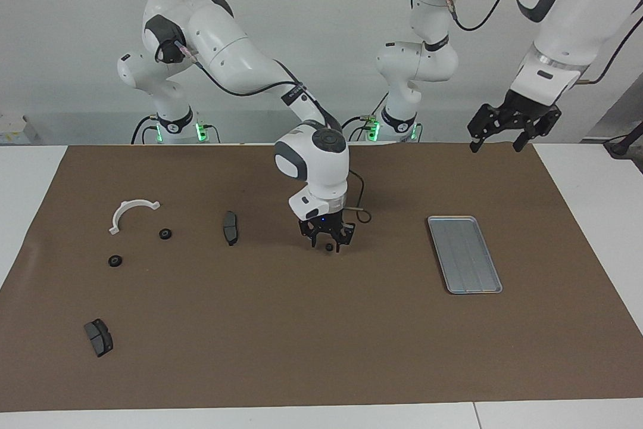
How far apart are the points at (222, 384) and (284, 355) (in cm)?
15.0
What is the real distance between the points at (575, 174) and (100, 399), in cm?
149.8
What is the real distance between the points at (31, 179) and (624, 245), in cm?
176.8
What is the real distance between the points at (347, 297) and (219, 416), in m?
0.395
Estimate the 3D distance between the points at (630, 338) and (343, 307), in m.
0.695
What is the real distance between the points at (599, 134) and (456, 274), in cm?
223.7
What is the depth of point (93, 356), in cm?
82.9
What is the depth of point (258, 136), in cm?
204.4
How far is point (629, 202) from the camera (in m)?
1.137
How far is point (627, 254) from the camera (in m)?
1.022
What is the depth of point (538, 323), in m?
0.899
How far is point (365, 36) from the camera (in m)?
1.604
